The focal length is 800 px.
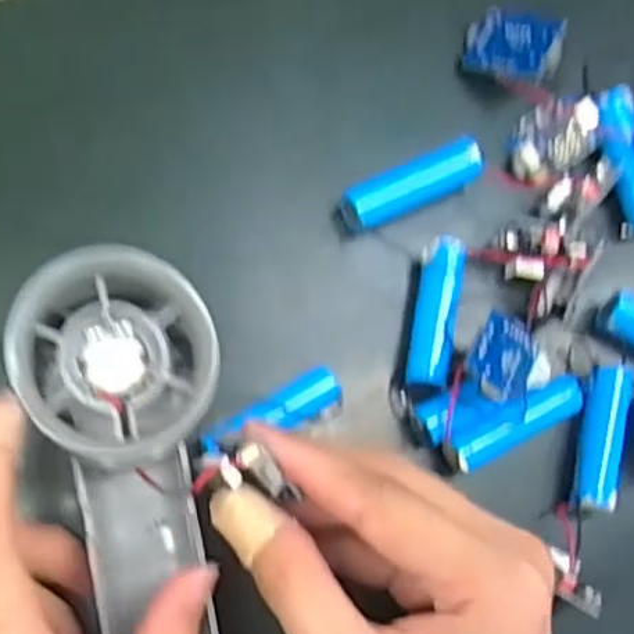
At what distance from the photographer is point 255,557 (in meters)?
0.22

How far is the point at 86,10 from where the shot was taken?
0.31 metres

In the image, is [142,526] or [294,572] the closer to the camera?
[294,572]

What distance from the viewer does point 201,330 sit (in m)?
0.23

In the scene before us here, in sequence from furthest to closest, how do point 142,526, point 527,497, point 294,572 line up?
1. point 527,497
2. point 142,526
3. point 294,572

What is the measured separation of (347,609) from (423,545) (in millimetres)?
28

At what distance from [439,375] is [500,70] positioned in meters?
0.11

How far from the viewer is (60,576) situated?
0.761ft

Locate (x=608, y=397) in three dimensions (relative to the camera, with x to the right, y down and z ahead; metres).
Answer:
(0.102, 0.031, 0.298)

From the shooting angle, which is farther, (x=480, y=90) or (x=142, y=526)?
(x=480, y=90)

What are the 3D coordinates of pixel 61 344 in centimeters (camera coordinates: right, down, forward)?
(-7.3, 0.8, 22.5)

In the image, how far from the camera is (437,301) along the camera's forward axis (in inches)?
11.54

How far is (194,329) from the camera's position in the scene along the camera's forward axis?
0.23 meters

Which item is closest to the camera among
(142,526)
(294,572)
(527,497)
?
(294,572)

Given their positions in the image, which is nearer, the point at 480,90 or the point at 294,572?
the point at 294,572

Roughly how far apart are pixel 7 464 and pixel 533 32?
0.24 meters

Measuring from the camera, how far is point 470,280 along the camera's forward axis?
1.045ft

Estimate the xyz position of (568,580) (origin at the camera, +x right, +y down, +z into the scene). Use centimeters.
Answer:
(8.4, 8.9, 26.9)

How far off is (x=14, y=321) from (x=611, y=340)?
0.21 m

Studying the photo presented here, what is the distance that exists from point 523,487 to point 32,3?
0.25 m

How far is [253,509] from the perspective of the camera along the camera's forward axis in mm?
219

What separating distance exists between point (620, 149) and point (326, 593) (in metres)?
0.20

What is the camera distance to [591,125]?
32.0cm
